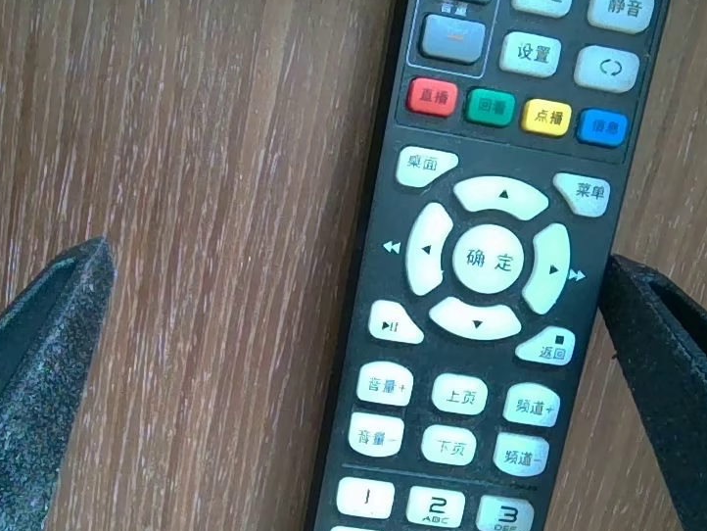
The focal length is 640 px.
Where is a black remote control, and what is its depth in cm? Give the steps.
Pixel: (535, 0)
Endpoints: (359, 252), (598, 293)
Span in pixels = √((598 - 359)² + (293 - 252)²) = 242 px
Real span ≈ 4.8 cm
Distance = focal length · real span / span in pixels = 640 · 4.8 / 242 = 12.7 cm
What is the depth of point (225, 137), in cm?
13.4
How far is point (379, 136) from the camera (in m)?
0.12
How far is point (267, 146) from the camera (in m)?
0.13
